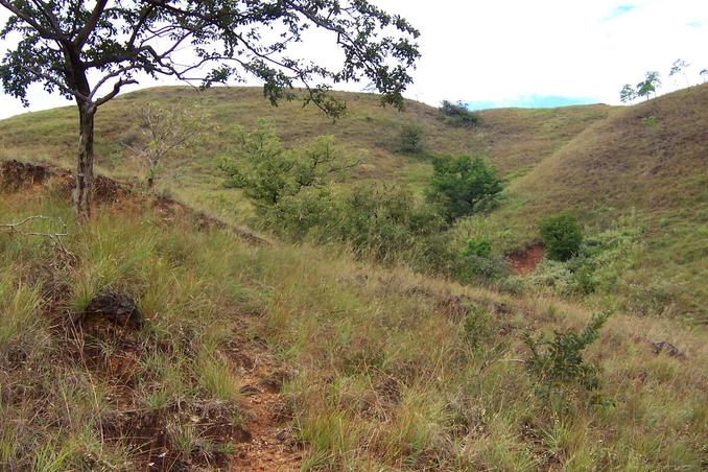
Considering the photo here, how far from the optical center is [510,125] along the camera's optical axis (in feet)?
232

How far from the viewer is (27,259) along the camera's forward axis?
3363 mm

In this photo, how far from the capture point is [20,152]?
29.1 feet

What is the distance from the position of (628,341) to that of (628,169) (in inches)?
1327

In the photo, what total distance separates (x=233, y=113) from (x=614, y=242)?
43327mm

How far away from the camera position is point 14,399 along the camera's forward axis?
229 cm

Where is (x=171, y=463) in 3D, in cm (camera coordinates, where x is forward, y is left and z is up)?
(227, 84, -104)

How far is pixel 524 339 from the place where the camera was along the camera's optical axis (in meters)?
4.00

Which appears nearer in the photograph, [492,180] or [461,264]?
[461,264]

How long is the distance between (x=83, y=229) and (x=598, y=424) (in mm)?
4062

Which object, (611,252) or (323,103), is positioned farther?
(611,252)

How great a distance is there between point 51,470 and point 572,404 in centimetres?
301

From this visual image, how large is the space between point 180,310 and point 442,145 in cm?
5992

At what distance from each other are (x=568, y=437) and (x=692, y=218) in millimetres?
29840

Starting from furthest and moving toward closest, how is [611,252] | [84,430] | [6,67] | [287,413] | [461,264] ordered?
1. [611,252]
2. [461,264]
3. [6,67]
4. [287,413]
5. [84,430]

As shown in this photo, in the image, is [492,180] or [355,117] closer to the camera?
[492,180]

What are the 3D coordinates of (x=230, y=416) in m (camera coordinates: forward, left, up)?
(2.64, 0.66, -0.96)

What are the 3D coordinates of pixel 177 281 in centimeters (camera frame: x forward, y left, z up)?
(349, 125, -32)

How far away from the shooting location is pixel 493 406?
3.14 m

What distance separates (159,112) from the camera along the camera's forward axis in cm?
1398

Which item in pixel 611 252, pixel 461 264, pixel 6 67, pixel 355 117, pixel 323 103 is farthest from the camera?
pixel 355 117

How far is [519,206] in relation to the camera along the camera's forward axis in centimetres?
3628

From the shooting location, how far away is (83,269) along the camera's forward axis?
3.27 m
